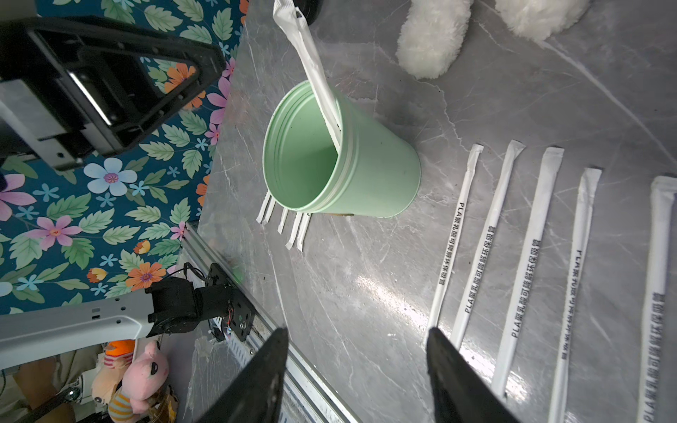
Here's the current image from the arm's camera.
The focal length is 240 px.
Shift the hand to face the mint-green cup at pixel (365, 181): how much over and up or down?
Right 13 millimetres and up 12 millimetres
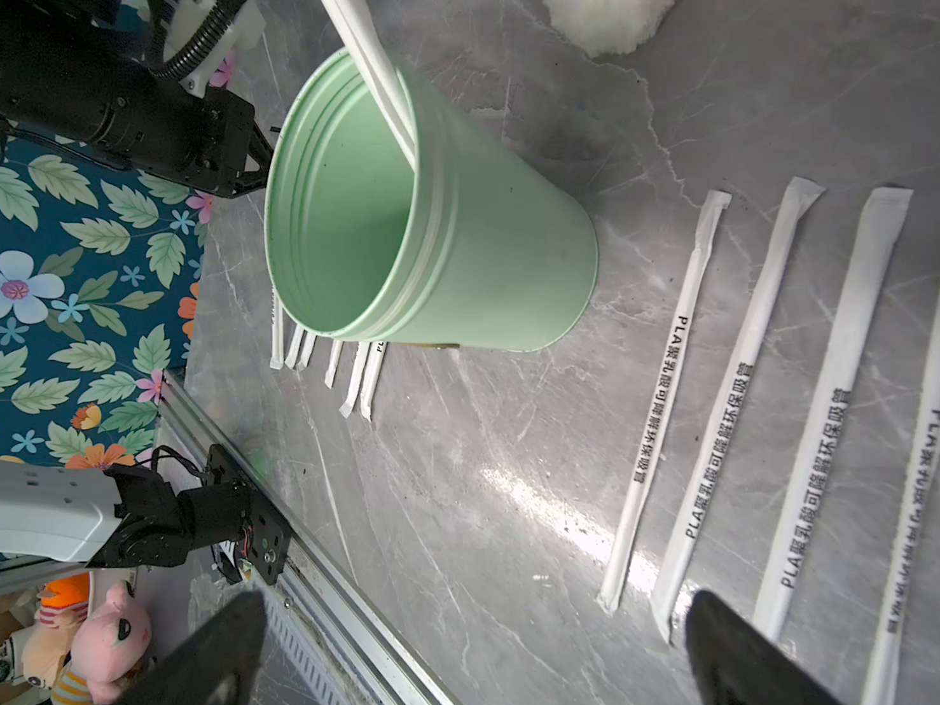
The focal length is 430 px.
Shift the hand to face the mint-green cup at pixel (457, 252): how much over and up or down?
Left 3 millimetres and up 53 millimetres
